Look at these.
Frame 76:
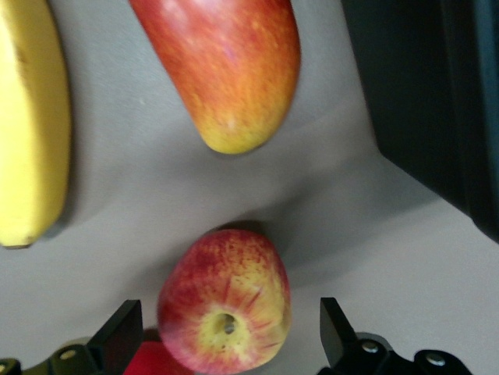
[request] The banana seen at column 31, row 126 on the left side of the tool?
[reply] Yes.
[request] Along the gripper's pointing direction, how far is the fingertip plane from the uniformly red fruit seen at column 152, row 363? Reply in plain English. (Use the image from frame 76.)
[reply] The approach depth from the fingertips to the uniformly red fruit seen at column 152, row 363 is about 1.7 cm.
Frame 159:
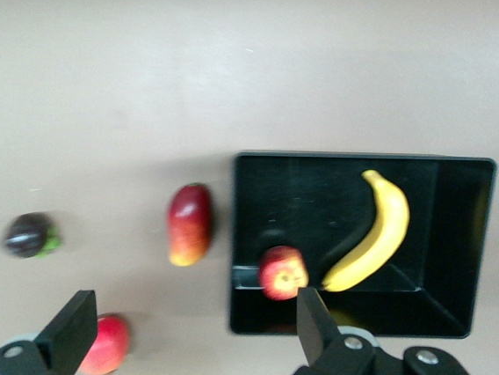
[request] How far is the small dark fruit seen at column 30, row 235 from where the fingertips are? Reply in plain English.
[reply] Measured at the fingertips, my distance to the small dark fruit seen at column 30, row 235 is 39.9 cm.
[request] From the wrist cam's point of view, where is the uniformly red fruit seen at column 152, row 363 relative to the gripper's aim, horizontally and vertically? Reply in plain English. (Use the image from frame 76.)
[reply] The planar move that aligns the end effector with the uniformly red fruit seen at column 152, row 363 is 5.1 cm to the left and 4.6 cm down.
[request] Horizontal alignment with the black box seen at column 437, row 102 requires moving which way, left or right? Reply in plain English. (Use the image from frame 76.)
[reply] Compared with the jaws, the black box seen at column 437, row 102 is off to the right.
